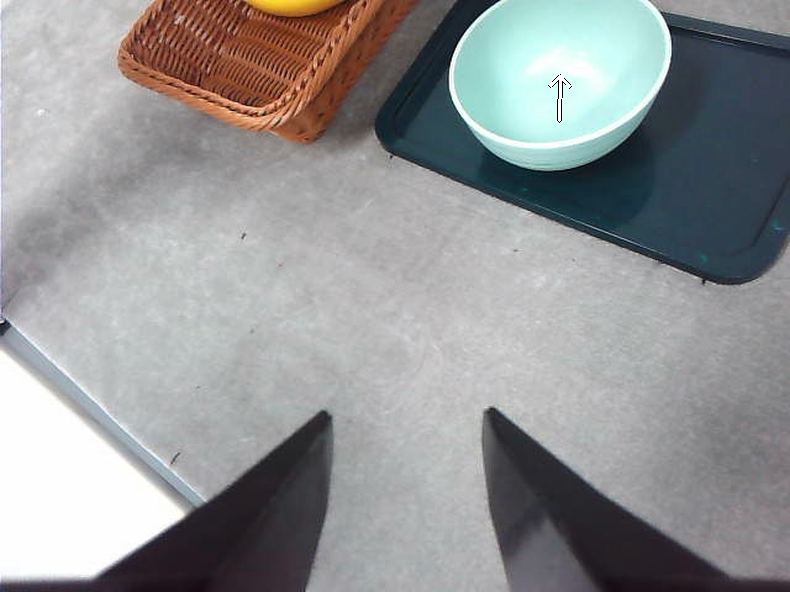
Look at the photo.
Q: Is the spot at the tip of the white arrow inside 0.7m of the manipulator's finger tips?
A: Yes
